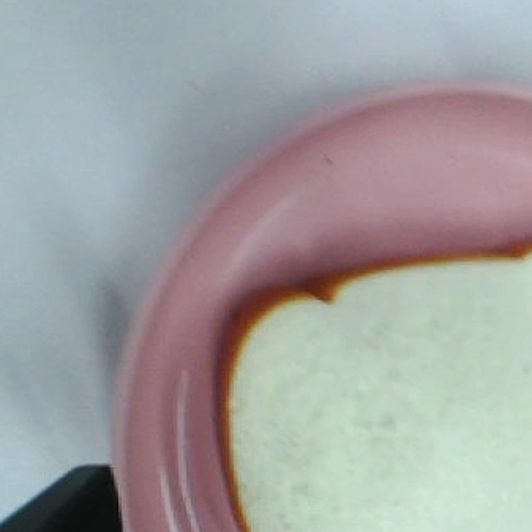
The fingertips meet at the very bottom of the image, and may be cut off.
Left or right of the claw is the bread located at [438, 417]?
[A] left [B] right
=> B
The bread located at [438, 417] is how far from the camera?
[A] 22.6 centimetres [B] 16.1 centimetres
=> A
